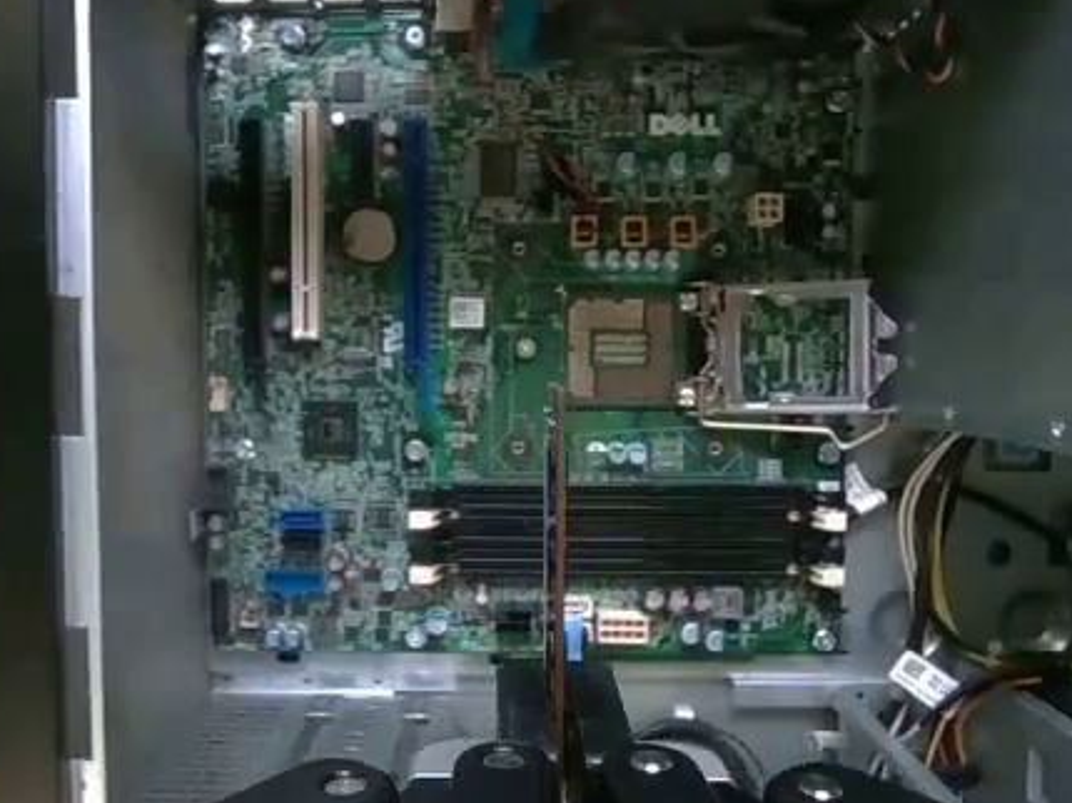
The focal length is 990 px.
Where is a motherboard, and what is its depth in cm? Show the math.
Pixel: (452, 235)
Edge pixels: (208, 331), (854, 342)
Span in pixels = sqrt((854 - 208)**2 + (342 - 331)**2) = 646 px
Actual span ~ 24.3 cm
Distance = focal length * actual span / span in pixels = 990 * 24.3 / 646 = 37.2 cm
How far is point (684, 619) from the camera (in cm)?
37.6
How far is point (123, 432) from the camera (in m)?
0.307
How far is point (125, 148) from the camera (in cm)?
31.0
